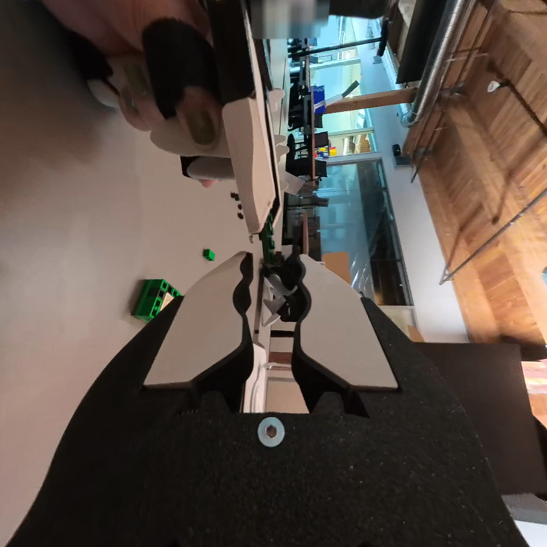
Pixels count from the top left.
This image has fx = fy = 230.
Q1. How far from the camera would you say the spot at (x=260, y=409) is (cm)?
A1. 51.5 centimeters.

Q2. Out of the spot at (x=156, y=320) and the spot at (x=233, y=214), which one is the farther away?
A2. The spot at (x=233, y=214).

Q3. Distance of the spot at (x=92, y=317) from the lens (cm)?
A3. 14.5 centimeters.

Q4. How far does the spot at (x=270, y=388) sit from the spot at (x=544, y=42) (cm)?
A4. 517.5 centimeters.

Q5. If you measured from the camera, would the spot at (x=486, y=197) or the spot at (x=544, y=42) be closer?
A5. The spot at (x=544, y=42).

